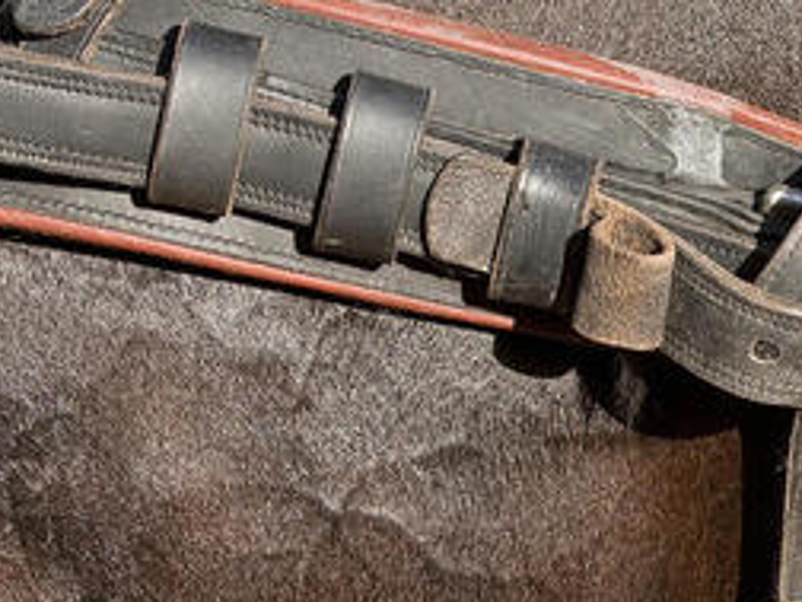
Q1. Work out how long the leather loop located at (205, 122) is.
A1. 66 millimeters

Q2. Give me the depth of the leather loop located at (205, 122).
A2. 1143 millimeters

